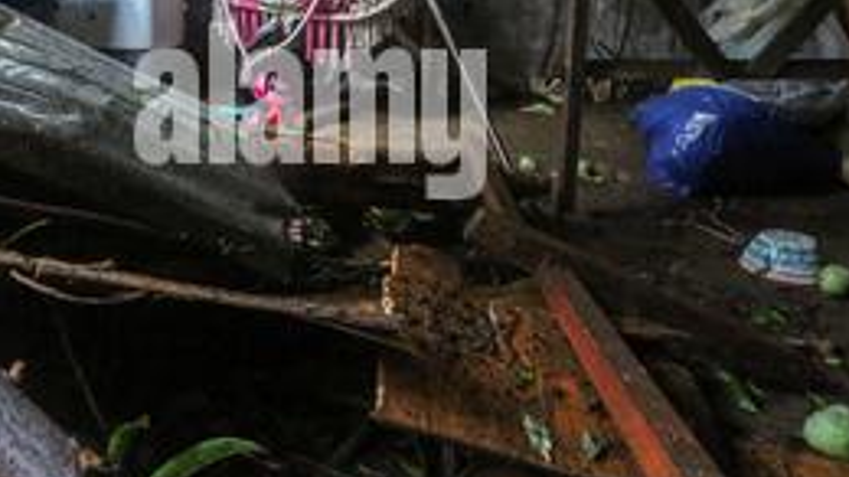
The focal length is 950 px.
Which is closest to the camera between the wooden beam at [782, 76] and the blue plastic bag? The wooden beam
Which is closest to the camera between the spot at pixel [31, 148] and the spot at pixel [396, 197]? The spot at pixel [31, 148]
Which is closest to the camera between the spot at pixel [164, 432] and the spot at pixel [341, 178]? The spot at pixel [164, 432]
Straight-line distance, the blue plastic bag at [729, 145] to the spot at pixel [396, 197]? About 114 centimetres
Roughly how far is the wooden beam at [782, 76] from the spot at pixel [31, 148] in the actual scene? About 181 centimetres
